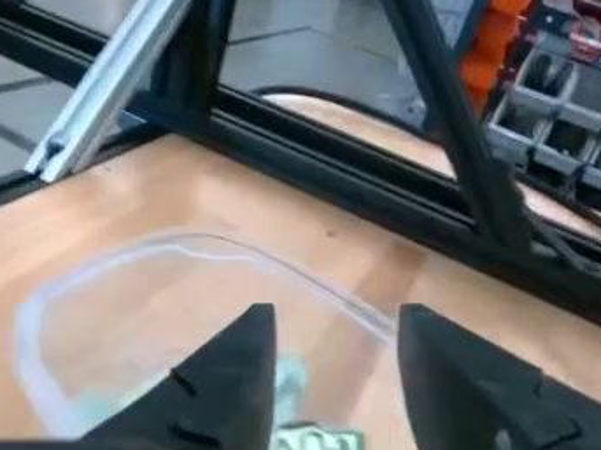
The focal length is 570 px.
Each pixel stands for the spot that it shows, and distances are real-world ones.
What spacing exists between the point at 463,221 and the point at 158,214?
0.18 meters

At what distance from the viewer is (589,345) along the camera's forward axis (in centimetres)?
29.5

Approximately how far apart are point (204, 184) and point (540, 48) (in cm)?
177.2

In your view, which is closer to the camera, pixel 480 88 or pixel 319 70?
pixel 480 88

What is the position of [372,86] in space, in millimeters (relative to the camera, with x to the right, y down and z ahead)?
(366, -710, 2928)

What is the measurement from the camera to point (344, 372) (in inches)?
8.83

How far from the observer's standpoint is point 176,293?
23.4cm

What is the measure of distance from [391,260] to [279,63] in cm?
267.6

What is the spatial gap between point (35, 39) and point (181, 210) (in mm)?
226

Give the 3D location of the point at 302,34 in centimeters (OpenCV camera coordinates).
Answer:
(0.7, -117.9, 350.4)

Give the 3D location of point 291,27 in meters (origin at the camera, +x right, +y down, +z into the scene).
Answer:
(-0.057, -1.210, 3.467)

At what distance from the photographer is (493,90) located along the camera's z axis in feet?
6.54

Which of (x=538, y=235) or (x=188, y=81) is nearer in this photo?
(x=538, y=235)

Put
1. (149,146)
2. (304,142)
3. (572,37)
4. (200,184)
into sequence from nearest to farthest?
(200,184) < (149,146) < (304,142) < (572,37)

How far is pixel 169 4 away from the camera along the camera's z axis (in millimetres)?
317

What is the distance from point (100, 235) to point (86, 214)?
1.8 cm

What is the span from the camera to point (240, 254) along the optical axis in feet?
0.89

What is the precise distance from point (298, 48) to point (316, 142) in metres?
3.00

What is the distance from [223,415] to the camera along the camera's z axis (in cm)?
6.3

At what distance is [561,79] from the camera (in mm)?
1798

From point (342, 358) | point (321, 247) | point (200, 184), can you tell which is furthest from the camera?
point (200, 184)

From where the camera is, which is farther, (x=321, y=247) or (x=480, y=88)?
(x=480, y=88)

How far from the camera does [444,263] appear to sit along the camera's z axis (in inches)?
12.83
